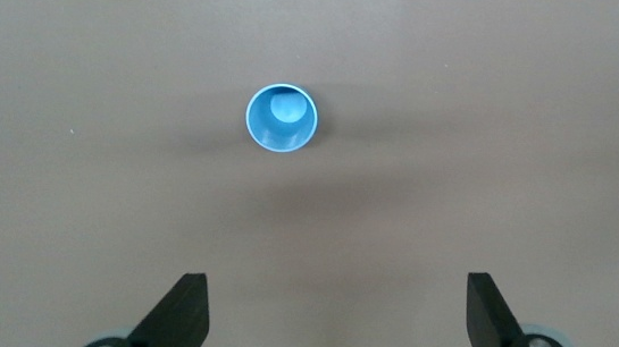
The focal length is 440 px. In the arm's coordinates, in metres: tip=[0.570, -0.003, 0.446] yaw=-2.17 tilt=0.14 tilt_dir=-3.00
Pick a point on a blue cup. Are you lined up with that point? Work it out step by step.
Blue cup: at (281, 116)
Spot straight below the gripper: (328, 99)
Error right in the picture ~ -0.064 m
Error up in the picture ~ -0.020 m
Picture right, in the arm's axes = (cos(yaw), sin(yaw)) = (cos(-2.17), sin(-2.17)) = (-0.564, -0.826)
Picture up, in the arm's axes = (-sin(yaw), cos(yaw)) = (0.826, -0.564)
Move = error right * picture right + error up * picture up = -0.064 * (-0.564, -0.826) + (-0.020) * (0.826, -0.564) = (0.020, 0.064) m
Goal = tip + move = (0.570, -0.003) + (0.020, 0.064) = (0.590, 0.061) m
Length of the move = sqrt(0.020**2 + 0.064**2) = 0.067 m
Lined up (within 0.02 m)? 0.067 >= 0.02, so no
